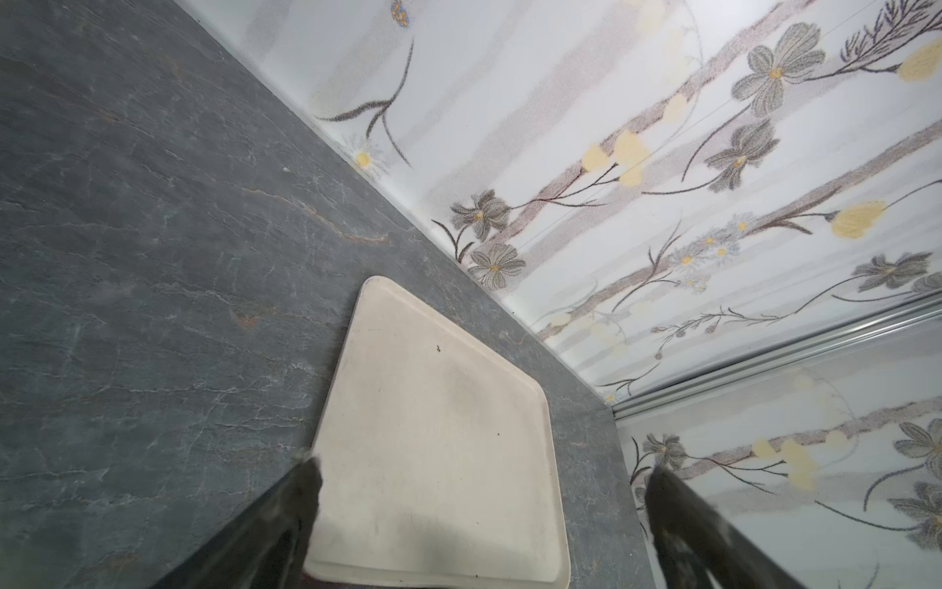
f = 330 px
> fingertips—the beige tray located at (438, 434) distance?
It measures 289 mm.
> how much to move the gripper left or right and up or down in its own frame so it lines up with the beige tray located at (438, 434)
It's 45 mm left and 208 mm down in the gripper's frame.
